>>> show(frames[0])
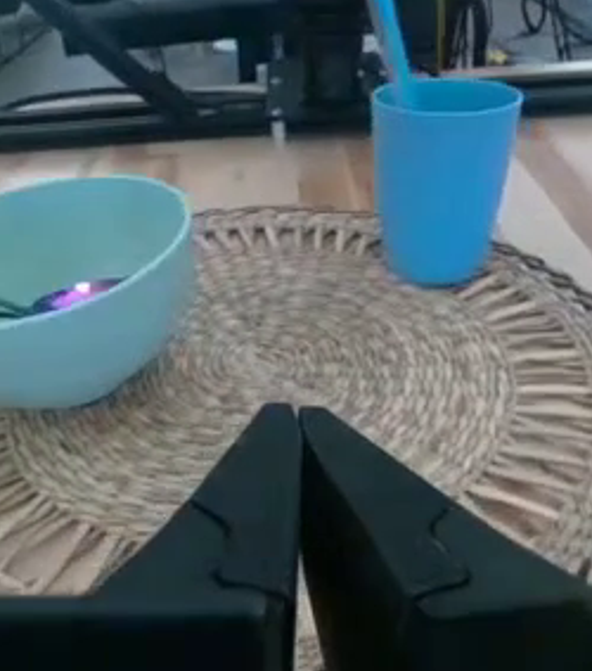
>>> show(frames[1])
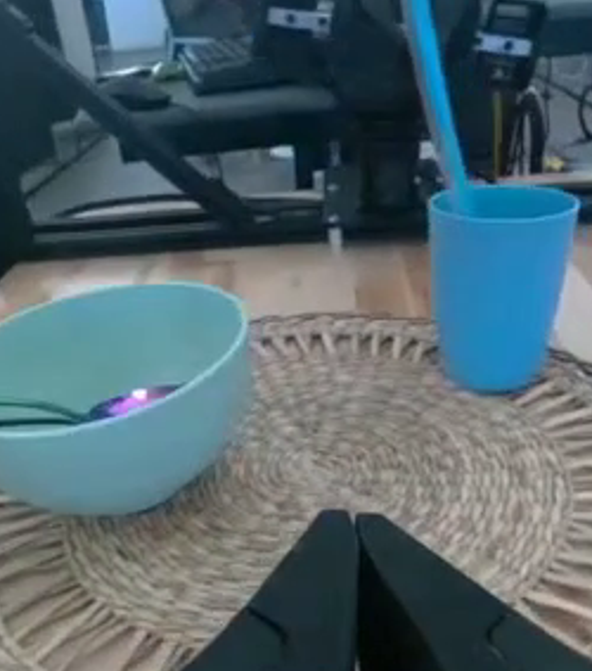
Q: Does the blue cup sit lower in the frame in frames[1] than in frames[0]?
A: yes
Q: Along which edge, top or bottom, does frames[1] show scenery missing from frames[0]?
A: top
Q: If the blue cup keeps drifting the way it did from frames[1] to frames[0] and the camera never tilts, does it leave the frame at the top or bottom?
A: top
